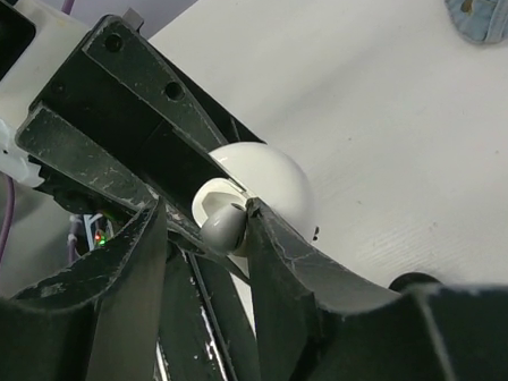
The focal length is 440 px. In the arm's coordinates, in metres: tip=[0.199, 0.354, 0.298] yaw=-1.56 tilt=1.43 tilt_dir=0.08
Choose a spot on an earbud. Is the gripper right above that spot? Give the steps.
Earbud: pixel (221, 219)
Where the gripper would land: (375, 326)
Offset right in the picture ≈ 0.007 m, after correcting for the viewing angle (in raw pixels, the point is left of the landing spot)
Offset up in the picture ≈ -0.007 m, after correcting for the viewing angle (in raw pixels, the point is above the landing spot)
Picture right, in the arm's axes = (cos(yaw), sin(yaw)) = (cos(-1.56), sin(-1.56)) = (0.011, -1.000)
Picture up, in the arm's axes = (-sin(yaw), cos(yaw)) = (1.000, 0.011)
Move = offset right · picture right + offset up · picture up = 0.007 · (0.011, -1.000) + (-0.007) · (1.000, 0.011) = (-0.007, -0.007) m
Goal = tip + move = (0.199, 0.354) + (-0.007, -0.007) = (0.192, 0.347) m
Length of the move = √((-0.007)² + (-0.007)²) = 0.010 m
Lined up (within 0.02 m)? 0.010 < 0.02, so yes
